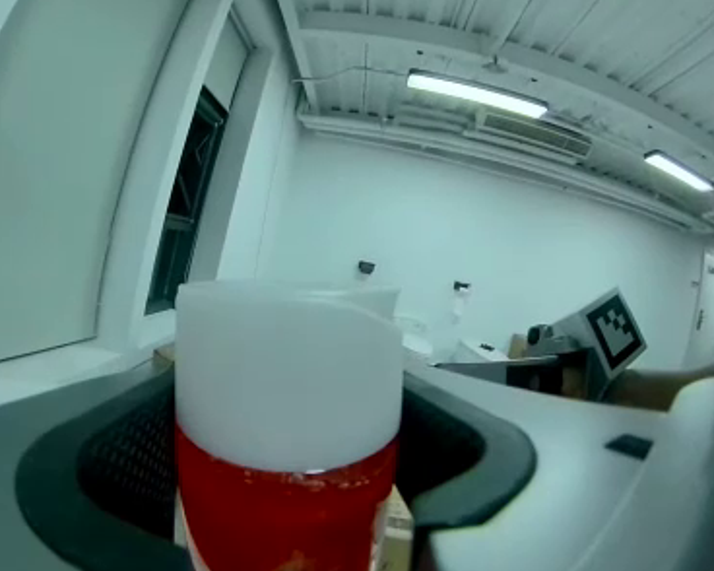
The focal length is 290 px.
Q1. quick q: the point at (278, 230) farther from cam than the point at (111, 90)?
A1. Yep

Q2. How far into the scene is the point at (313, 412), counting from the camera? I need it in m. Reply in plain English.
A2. About 0.06 metres.

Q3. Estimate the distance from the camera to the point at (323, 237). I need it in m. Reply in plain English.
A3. The camera is 3.33 metres from the point at (323, 237).

